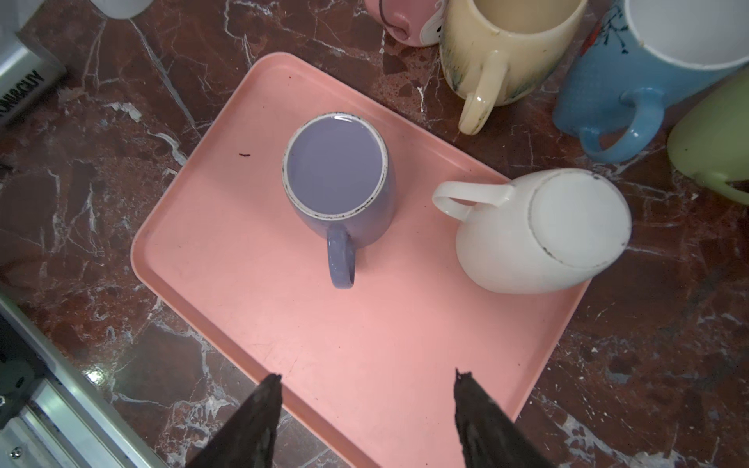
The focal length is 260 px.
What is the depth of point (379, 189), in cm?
17.3
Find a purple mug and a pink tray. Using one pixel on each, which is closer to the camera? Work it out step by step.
Purple mug: at (339, 176), depth ~ 17.9 cm
Pink tray: at (368, 348), depth ~ 24.1 cm
Comparison: 17.9 < 24.1
Closer to the camera: purple mug
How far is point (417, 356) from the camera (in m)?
0.23
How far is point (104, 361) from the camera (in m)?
0.27
